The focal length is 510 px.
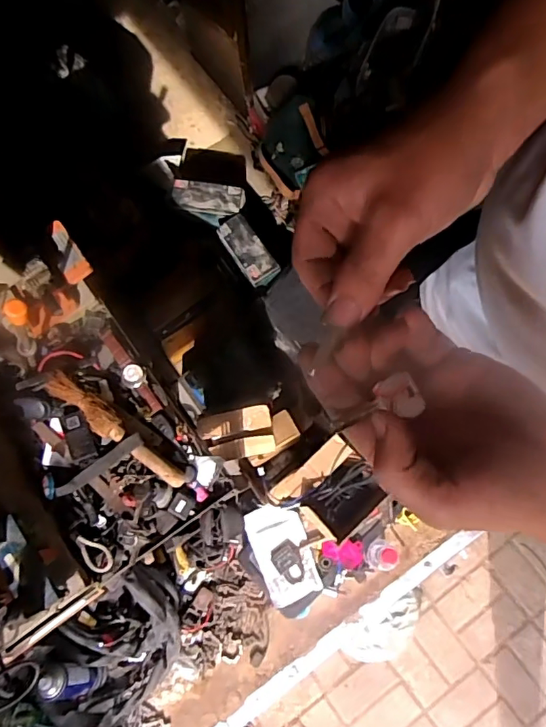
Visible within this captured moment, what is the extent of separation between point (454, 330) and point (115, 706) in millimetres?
1138

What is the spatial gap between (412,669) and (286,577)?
760mm

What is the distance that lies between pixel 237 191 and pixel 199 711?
122.1 centimetres

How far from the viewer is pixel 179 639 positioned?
111.2cm

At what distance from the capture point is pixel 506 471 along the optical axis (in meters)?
0.232

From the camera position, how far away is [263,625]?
120.2cm

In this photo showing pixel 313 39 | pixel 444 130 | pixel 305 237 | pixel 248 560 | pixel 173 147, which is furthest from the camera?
pixel 173 147

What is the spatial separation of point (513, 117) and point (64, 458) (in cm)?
70.5

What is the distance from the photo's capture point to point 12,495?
0.713m

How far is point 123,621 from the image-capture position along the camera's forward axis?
3.619 ft

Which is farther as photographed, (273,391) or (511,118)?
(273,391)

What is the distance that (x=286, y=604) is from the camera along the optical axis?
973 millimetres

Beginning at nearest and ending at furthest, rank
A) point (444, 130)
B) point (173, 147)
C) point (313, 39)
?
point (444, 130)
point (313, 39)
point (173, 147)

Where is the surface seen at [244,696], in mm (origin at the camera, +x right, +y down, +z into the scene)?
(-64, 744, 1139)

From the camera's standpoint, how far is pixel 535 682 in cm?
141.8

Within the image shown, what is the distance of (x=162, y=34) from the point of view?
1540mm

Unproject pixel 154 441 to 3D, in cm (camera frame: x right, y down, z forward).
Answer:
(-18.0, 11.7, 77.4)

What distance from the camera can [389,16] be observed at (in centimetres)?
116.6

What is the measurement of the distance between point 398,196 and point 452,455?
12.1 centimetres

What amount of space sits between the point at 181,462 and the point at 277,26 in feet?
3.622

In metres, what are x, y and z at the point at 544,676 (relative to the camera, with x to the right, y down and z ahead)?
(0.755, 0.872, 1.423)

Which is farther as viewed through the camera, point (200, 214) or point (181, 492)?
point (200, 214)

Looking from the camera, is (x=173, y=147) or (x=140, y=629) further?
(x=173, y=147)
